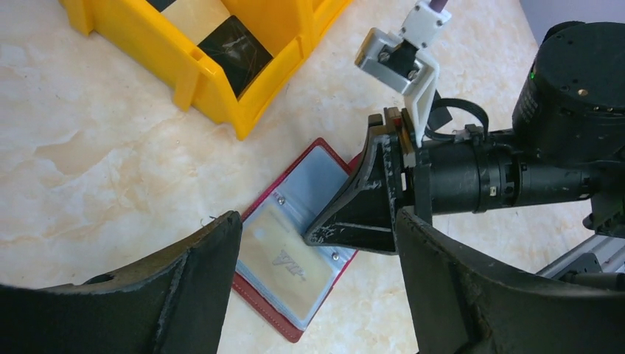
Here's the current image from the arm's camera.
Estimate the physical length of the beige credit card located at (287,265) from the picture. Report lengths in cm. Digits only.
9.0
What's the minimum gripper opening that fits around the beige credit card located at (287,265)? Report lengths in cm. Digits only.
4.8
